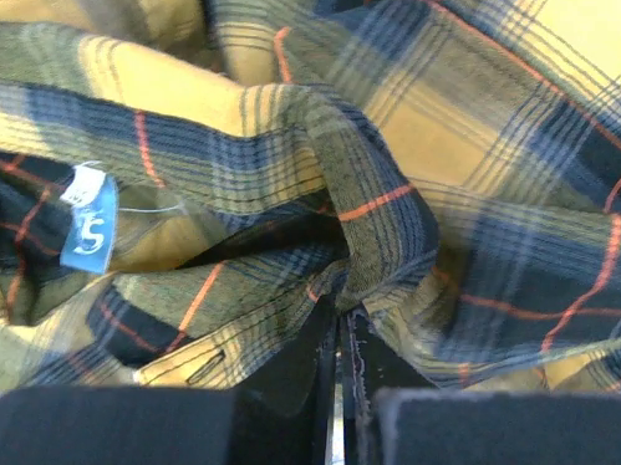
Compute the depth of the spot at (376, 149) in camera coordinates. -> About 0.125 m.
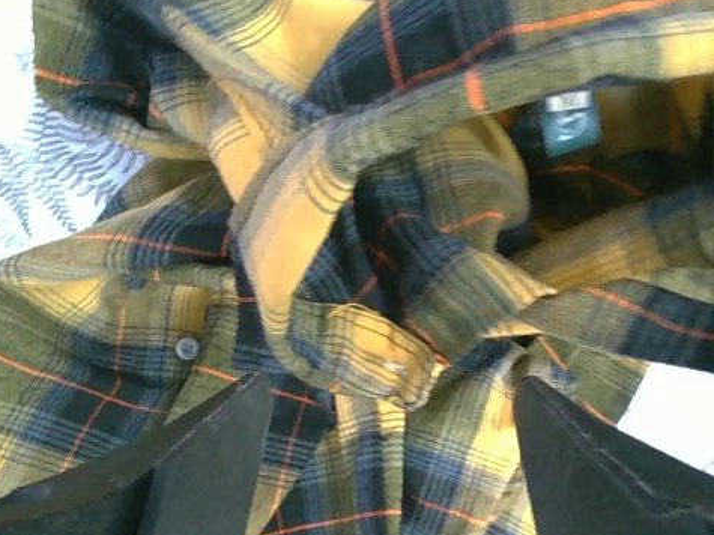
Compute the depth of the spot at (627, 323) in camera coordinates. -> About 0.149 m.
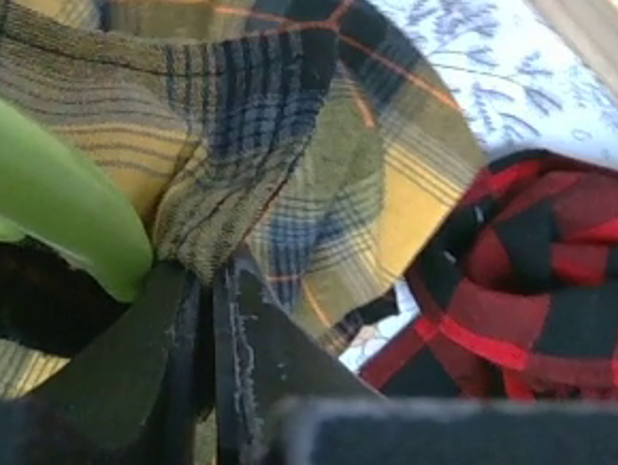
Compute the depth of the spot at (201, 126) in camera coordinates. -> About 0.138 m.
